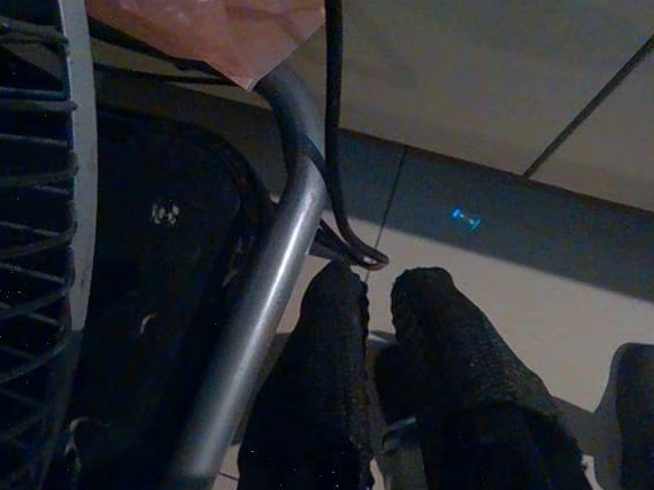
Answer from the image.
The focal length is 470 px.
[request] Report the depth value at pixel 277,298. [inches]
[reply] around 8.8 inches
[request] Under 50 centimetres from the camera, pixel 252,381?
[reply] yes
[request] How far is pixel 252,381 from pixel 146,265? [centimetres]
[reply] around 8.8 centimetres
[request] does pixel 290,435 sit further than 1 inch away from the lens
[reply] yes
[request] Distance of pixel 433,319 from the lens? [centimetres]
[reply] around 7.5 centimetres
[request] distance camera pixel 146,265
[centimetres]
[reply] around 25.1 centimetres
